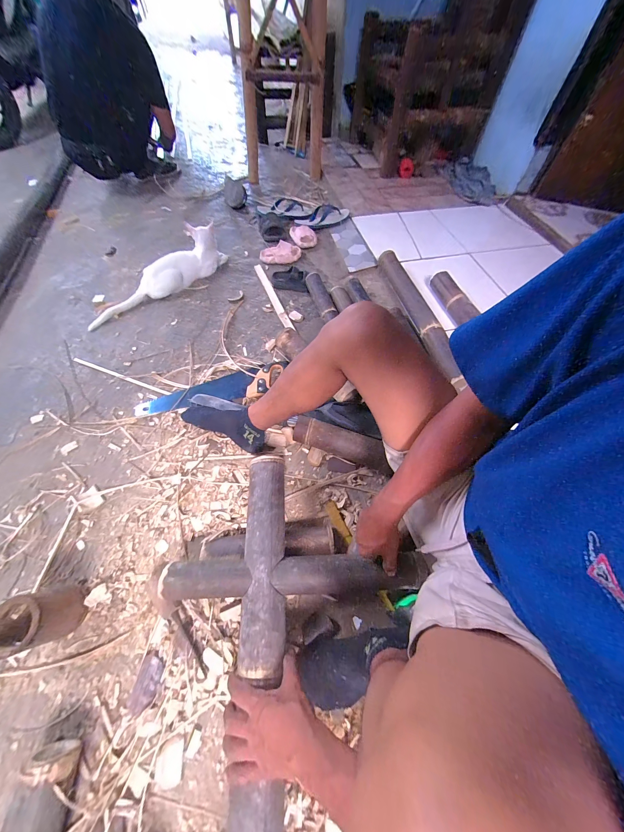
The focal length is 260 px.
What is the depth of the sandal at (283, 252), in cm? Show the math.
Edge pixels: (260, 252), (301, 253)
Real size ~ 17.7 cm
Apparent size = sqrt((301 - 260)**2 + (253 - 252)**2) = 41 px
Depth = focal length * real size / apparent size = 260 * 17.7 / 41 = 112.2 cm
